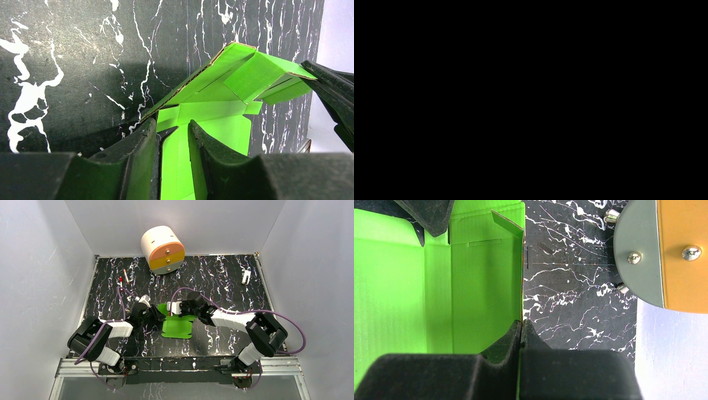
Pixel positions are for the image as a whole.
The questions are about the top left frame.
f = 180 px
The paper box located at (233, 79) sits 6.4 centimetres from the gripper's fingertips.
